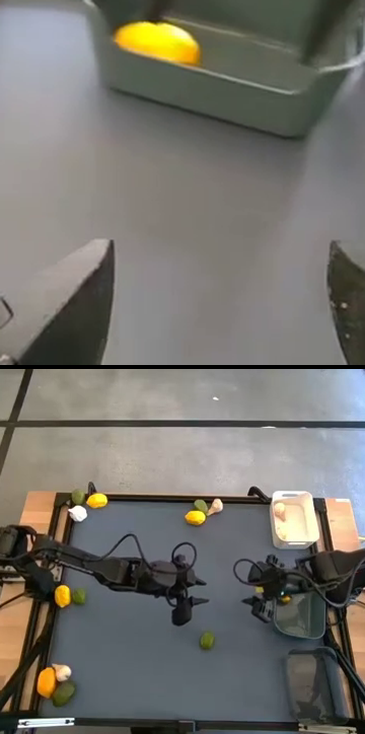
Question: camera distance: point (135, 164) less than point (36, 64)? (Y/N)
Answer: Y.

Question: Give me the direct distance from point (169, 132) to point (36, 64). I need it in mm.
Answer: 127 mm.

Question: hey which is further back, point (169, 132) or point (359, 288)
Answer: Point (169, 132).

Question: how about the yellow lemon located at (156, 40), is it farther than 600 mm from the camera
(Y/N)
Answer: N.

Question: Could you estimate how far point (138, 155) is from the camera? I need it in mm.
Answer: 348 mm.

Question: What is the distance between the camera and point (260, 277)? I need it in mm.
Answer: 296 mm.

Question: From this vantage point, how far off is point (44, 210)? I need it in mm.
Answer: 308 mm.

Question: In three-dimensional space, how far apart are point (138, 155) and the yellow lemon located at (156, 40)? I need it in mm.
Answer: 88 mm.

